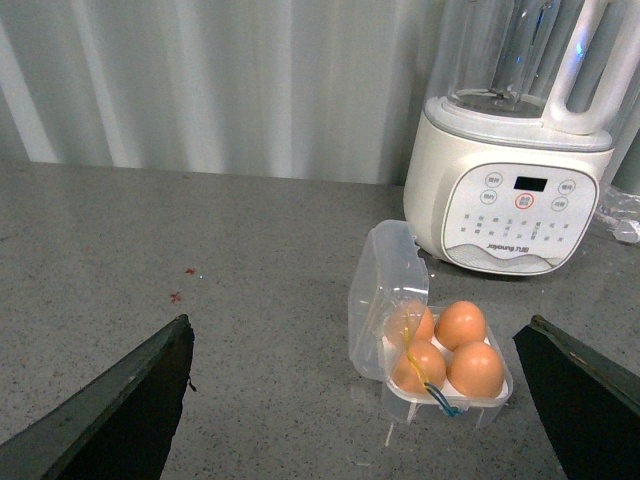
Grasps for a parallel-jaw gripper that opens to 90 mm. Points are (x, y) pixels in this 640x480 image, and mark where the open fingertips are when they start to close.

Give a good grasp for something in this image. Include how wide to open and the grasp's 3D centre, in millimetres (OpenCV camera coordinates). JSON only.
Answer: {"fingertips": [[346, 256], [436, 281]], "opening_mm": 71, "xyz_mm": [54, 17, 305]}

